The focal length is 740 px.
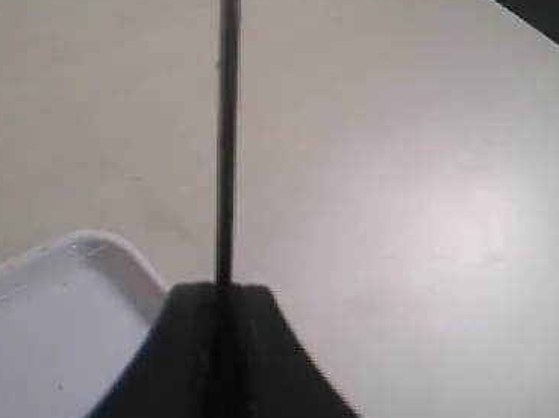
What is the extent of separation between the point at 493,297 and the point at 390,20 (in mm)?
329

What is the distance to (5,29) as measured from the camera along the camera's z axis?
49.0 cm

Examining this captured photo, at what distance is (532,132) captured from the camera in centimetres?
69.3

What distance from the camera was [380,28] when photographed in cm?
71.5

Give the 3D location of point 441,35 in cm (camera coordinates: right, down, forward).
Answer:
(16.3, -17.5, 75.7)

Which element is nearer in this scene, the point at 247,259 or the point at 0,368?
the point at 0,368

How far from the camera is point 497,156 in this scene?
0.640 m

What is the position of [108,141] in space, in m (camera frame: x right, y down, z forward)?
(-0.108, -0.042, 0.460)

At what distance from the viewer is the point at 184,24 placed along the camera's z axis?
0.582 metres

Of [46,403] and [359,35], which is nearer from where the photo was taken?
[46,403]

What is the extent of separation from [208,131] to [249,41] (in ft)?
0.431

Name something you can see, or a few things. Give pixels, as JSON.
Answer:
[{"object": "skewer", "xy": [229, 38]}]

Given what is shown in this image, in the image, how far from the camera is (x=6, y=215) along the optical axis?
0.391 m

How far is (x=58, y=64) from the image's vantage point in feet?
1.604

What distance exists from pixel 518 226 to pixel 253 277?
24.5 cm

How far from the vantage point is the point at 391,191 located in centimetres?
54.8

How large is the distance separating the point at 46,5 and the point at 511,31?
525 mm

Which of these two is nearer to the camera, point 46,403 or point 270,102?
point 46,403
